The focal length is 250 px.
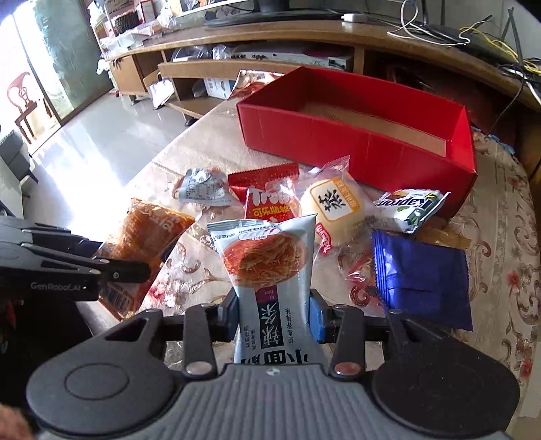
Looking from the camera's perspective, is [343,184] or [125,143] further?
[125,143]

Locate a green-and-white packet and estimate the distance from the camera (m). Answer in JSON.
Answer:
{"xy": [412, 210], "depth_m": 0.188}

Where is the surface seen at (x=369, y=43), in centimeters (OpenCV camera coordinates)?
(16.1, -31.9, 30.7)

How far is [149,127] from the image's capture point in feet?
3.570

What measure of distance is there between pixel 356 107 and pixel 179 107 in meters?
0.700

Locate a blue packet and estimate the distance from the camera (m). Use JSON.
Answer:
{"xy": [426, 281], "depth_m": 0.162}

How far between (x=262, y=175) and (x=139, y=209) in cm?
13.1

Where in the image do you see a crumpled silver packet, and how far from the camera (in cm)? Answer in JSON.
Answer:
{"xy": [203, 190], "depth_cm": 26.7}

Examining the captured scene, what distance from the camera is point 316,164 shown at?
29.1 cm

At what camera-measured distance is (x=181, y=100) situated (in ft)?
2.714

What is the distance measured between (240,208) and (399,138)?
0.832 feet

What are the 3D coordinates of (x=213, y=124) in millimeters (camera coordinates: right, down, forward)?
(-100, -189, 391)

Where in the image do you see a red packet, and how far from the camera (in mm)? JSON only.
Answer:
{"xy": [271, 203], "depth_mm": 250}

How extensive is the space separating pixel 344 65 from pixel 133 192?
0.438 m

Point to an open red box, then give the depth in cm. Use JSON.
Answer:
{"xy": [338, 142], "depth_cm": 24.7}

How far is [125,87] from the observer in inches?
44.97

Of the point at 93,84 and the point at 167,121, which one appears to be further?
the point at 93,84

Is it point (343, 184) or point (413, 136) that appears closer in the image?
point (343, 184)

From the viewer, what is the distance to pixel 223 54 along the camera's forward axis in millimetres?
519

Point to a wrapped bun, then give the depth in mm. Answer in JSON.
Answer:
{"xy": [335, 203], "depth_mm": 197}

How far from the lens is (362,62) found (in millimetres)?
367

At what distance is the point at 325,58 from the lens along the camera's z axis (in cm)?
40.5

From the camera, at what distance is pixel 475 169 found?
175 mm
